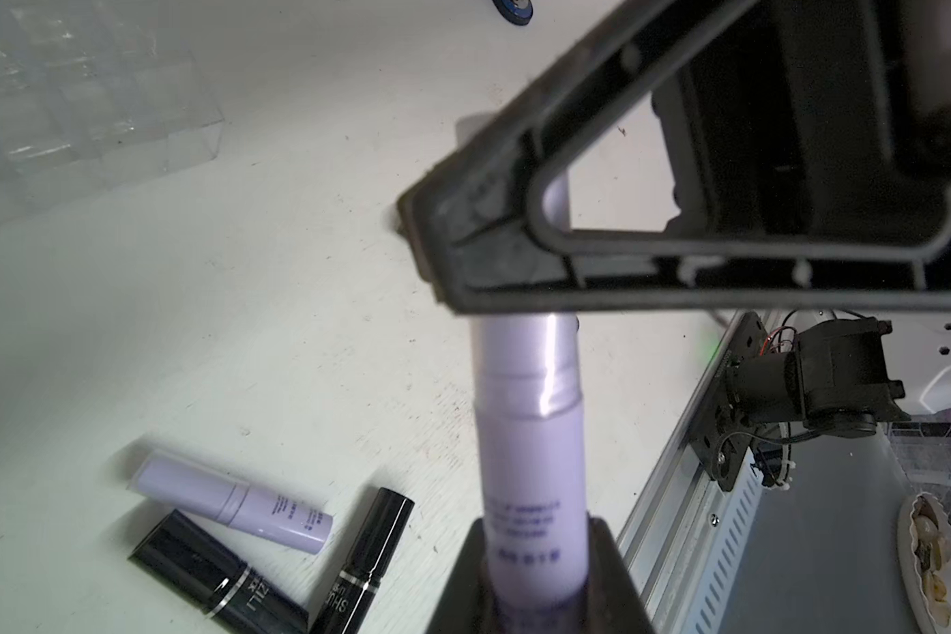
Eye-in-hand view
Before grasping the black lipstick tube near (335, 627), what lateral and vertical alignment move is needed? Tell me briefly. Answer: Adjust 9.3 centimeters to the left and 13.6 centimeters down.
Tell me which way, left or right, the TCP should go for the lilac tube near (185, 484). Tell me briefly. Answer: Left, judging by the image.
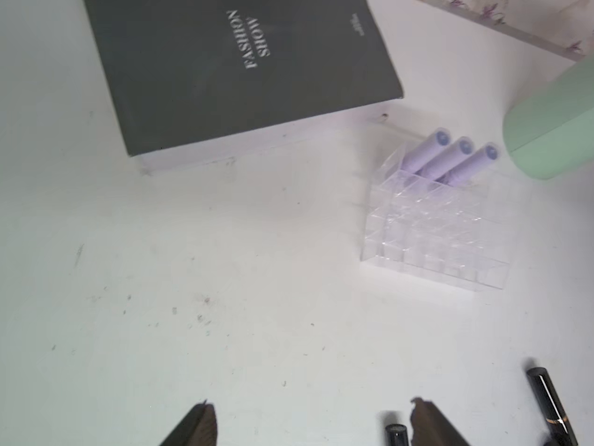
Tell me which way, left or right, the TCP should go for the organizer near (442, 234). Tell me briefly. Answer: Right, judging by the image.
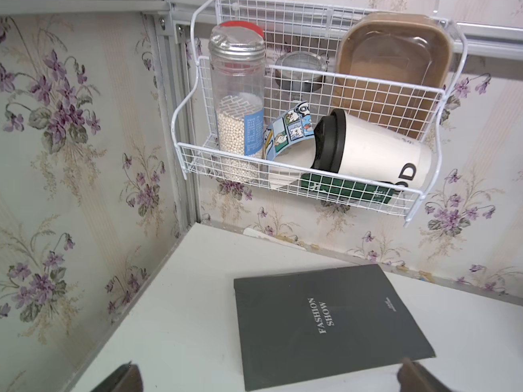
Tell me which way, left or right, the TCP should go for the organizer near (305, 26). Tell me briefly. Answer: Right, judging by the image.
